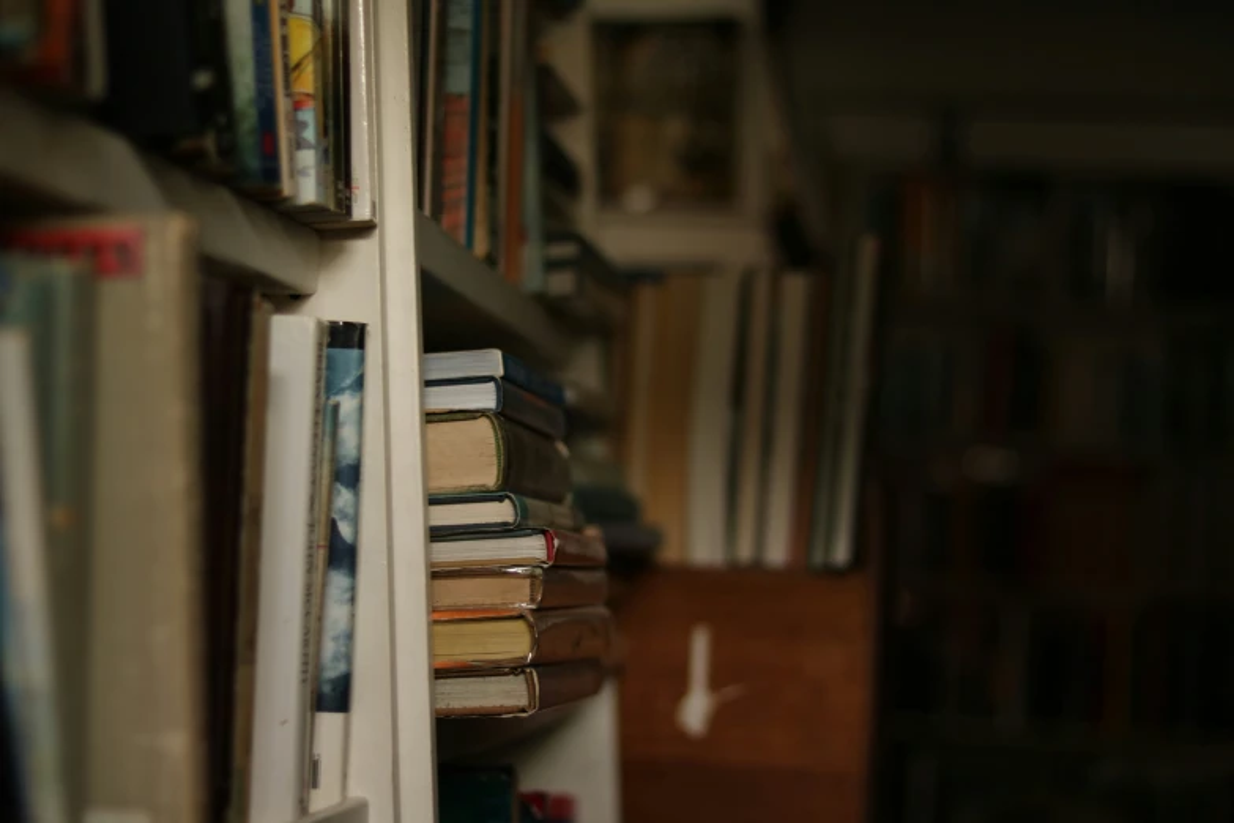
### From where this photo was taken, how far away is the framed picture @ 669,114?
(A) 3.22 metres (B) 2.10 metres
B

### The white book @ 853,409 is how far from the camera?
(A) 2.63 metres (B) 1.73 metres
B

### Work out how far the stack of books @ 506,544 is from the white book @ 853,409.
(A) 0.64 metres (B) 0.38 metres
A

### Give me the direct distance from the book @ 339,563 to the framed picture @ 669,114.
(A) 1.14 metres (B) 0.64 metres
A

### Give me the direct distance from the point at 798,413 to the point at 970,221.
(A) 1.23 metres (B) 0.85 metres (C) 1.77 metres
A

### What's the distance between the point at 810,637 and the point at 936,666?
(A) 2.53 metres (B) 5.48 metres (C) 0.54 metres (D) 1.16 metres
D

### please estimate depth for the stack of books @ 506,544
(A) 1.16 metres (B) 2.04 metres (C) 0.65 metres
A

